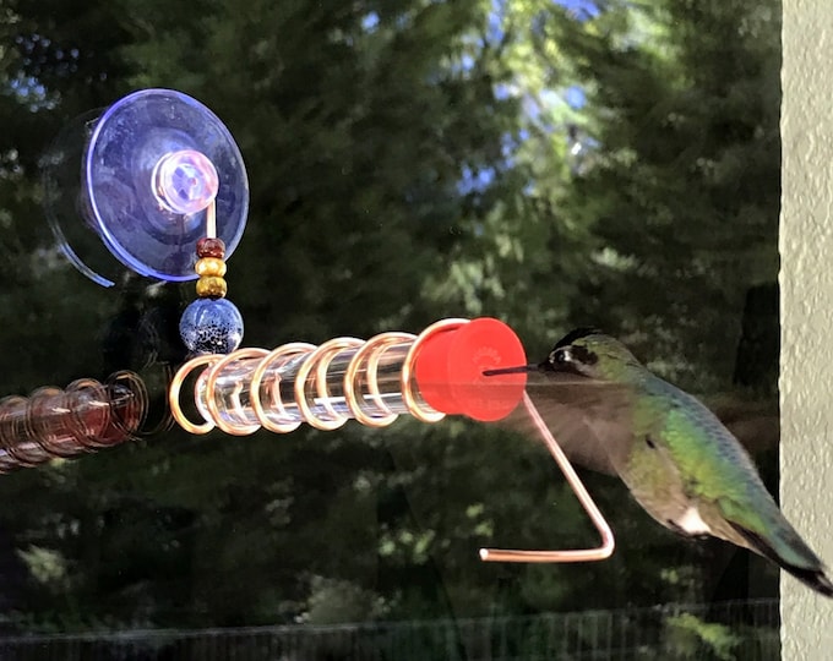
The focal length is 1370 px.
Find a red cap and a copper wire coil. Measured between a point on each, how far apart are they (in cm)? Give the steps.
Red cap: pixel (466, 370), depth ~ 28.3 cm
Copper wire coil: pixel (303, 386), depth ~ 32.0 cm
Gap in the image plane ~ 3.7 cm
Depth gap = 32.0 - 28.3 = 3.7 cm
Total distance = sqrt(gap in the image plane**2 + depth gap**2) = sqrt(3.7**2 + 3.7**2) = 5.2 cm
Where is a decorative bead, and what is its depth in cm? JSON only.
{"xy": [211, 326], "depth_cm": 35.9}
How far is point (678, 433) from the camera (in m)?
0.371
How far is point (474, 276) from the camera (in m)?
0.478
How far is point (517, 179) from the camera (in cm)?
48.2
